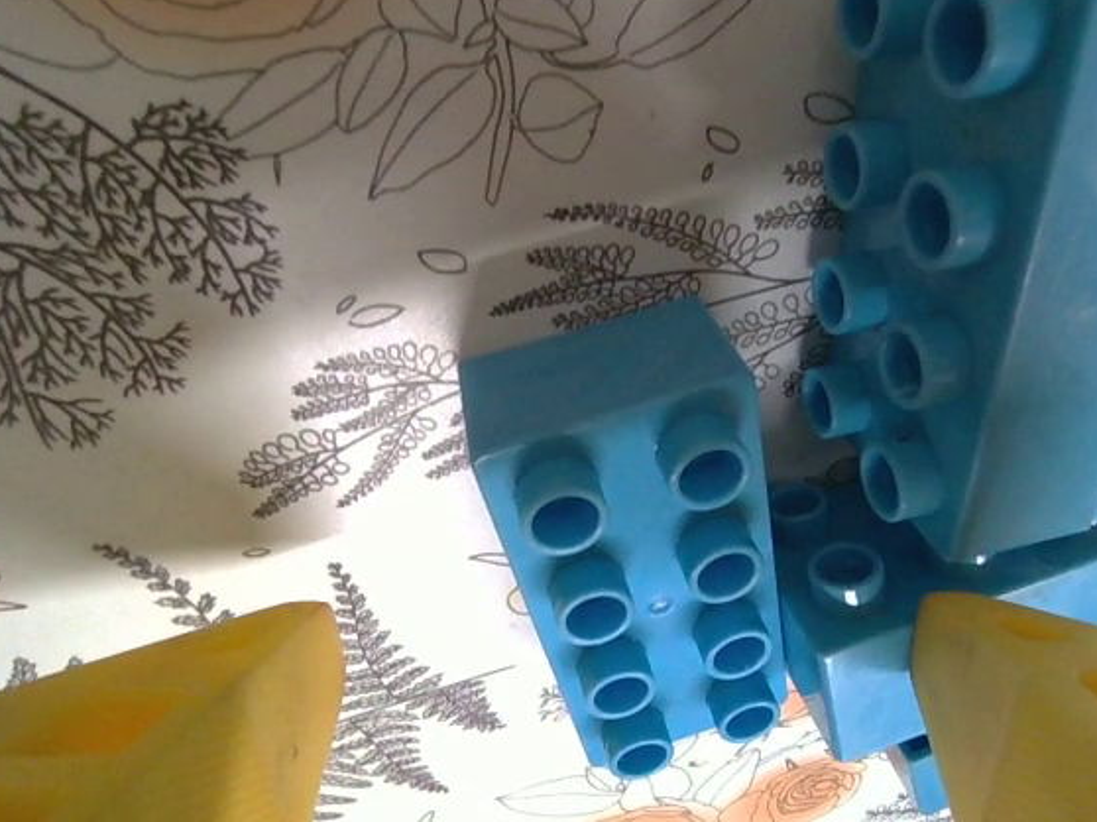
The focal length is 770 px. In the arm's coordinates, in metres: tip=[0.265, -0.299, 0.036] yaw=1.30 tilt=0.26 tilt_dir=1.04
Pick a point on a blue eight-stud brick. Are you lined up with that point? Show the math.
Blue eight-stud brick: at (634, 569)
Spot straight below the gripper: (625, 631)
Gap right in the image ≈ 0.002 m
Gap up in the image ≈ 0.008 m
Image right, in the arm's axes = (cos(yaw), sin(yaw)) = (cos(1.30), sin(1.30)) = (0.267, 0.964)
Image up, in the arm's axes = (-sin(yaw), cos(yaw)) = (-0.964, 0.267)
Move = gap right * image right + gap up * image up = 0.002 * (0.267, 0.964) + 0.008 * (-0.964, 0.267) = (-0.007, 0.004) m
Target = tip + move = (0.265, -0.299) + (-0.007, 0.004) = (0.258, -0.295) m
Length of the move = sqrt((-0.007)^2 + 0.004^2) = 0.008 m
Lined up (within 0.02 m)? 0.008 < 0.02, so yes
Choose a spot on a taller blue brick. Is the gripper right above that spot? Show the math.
Taller blue brick: at (997, 233)
Spot straight below the gripper: (625, 631)
Gap right in the image ≈ 0.033 m
Gap up in the image ≈ 0.051 m
Image right, in the arm's axes = (cos(yaw), sin(yaw)) = (cos(1.30), sin(1.30)) = (0.267, 0.964)
Image up, in the arm's axes = (-sin(yaw), cos(yaw)) = (-0.964, 0.267)
Move = gap right * image right + gap up * image up = 0.033 * (0.267, 0.964) + 0.051 * (-0.964, 0.267) = (-0.040, 0.045) m
Target = tip + move = (0.265, -0.299) + (-0.040, 0.045) = (0.225, -0.254) m
Length of the move = sqrt((-0.040)^2 + 0.045^2) = 0.060 m
Lined up (within 0.02 m)? 0.060 >= 0.02, so no
